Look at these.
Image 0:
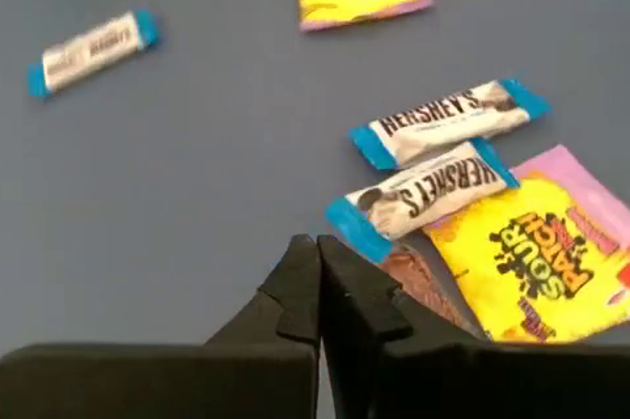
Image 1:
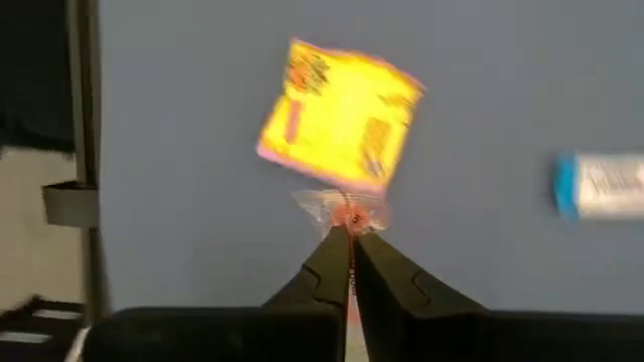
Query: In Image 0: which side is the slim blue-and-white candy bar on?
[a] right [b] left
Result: [b]
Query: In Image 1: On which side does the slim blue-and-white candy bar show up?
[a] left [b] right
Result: [b]
